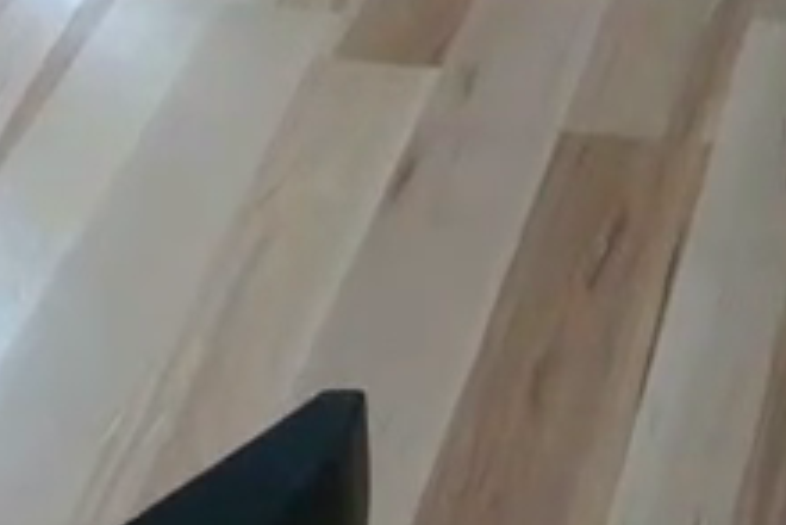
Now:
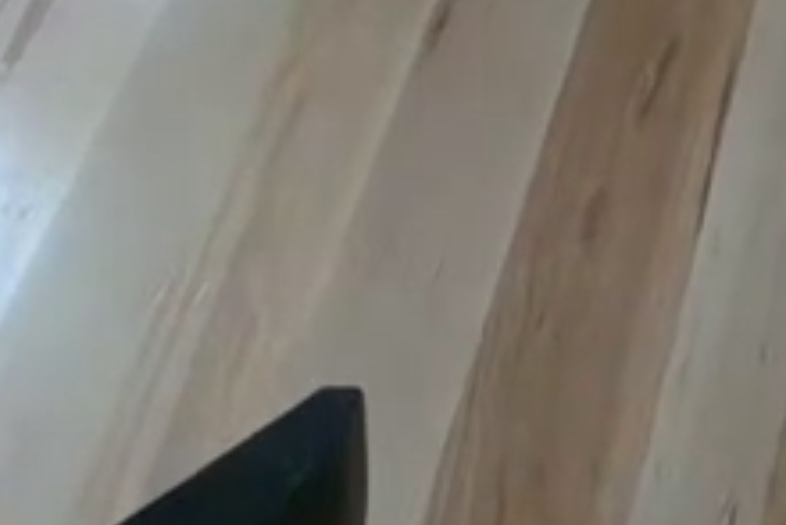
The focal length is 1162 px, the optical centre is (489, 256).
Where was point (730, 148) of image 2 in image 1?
[673, 321]
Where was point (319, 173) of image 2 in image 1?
[276, 318]
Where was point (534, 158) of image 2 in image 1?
[485, 318]
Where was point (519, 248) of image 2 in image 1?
[466, 406]
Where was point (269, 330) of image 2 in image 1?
hidden
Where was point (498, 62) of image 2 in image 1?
[456, 221]
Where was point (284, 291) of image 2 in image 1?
[233, 434]
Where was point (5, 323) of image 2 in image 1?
out of view
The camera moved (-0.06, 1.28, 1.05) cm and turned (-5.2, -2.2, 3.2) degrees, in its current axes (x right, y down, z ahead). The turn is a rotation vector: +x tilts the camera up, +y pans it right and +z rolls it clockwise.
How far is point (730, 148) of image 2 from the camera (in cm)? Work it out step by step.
Same point in image 1: (673, 321)
Lens distortion: small
With the camera's turn undone = (673, 321) rotated by (5.2, 2.2, -3.2) degrees = (719, 204)
Disparity in y = 204 − 148 = 56 px
Pixels from centre = 204 − 256 = -52 px
Depth = (focal length × move down − pixels from centre × move ahead) ÷ disparity = (1162 × 1.28 − (-52) × 1.05) ÷ 56 = (1487.36 − (-54.6)) ÷ 56 = 1541.96 ÷ 56 = 27.5 cm
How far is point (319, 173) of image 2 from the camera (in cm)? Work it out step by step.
Same point in image 1: (276, 318)
Lens distortion: small
With the camera's turn undone = (276, 318) rotated by (5.2, 2.2, -3.2) degrees = (323, 223)
Disparity in y = 223 − 173 = 50 px
Pixels from centre = 223 − 256 = -33 px
Depth = (focal length × move down − pixels from centre × move ahead) ÷ disparity = (1162 × 1.28 − (-33) × 1.05) ÷ 50 = (1487.36 − (-34.65)) ÷ 50 = 1522.01 ÷ 50 = 30.4 cm
